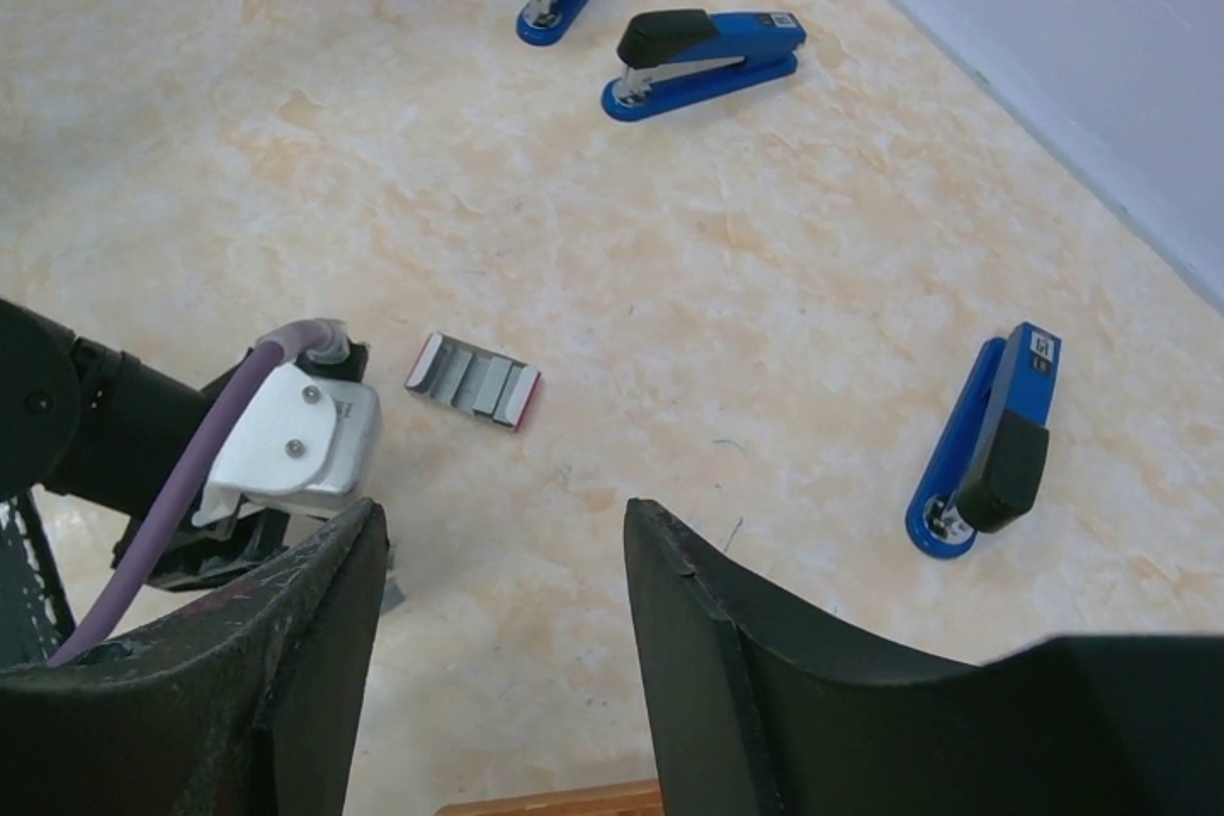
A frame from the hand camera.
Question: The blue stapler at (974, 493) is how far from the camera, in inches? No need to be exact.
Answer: Its depth is about 14 in.

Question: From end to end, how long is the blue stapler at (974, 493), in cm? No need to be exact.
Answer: That's around 15 cm.

